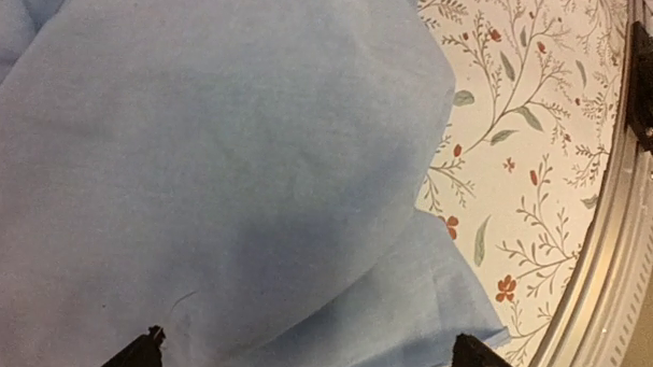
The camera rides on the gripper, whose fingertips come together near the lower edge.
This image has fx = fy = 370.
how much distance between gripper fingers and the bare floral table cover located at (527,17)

30.7cm

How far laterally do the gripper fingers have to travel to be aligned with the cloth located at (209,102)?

3.3cm left

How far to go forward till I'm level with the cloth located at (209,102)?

5.5cm

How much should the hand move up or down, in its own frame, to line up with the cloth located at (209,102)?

5.8cm up

